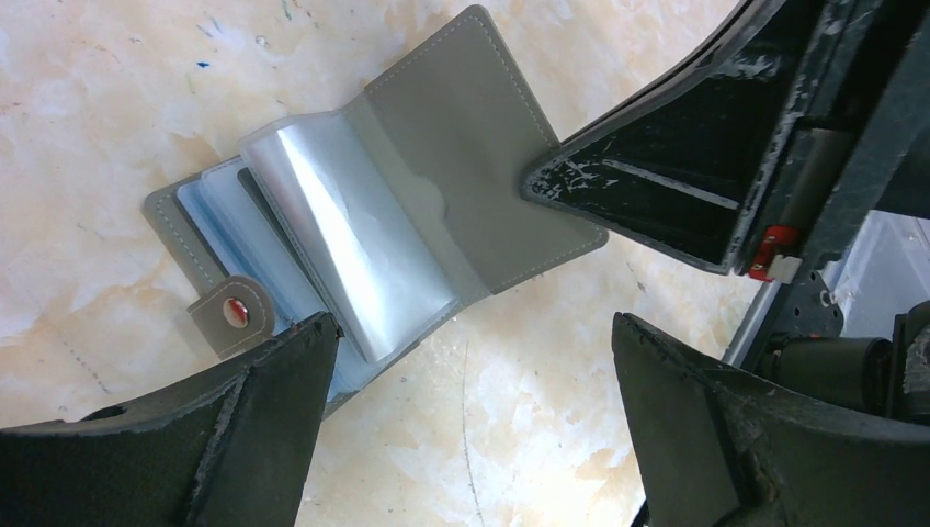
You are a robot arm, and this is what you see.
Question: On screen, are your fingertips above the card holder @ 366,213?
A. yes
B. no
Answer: B.

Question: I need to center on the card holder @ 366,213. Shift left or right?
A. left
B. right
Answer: A.

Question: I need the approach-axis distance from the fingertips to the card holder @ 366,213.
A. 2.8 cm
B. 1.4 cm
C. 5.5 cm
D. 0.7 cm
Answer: C.

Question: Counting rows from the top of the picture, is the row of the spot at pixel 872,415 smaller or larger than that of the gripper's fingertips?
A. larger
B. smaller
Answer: A.

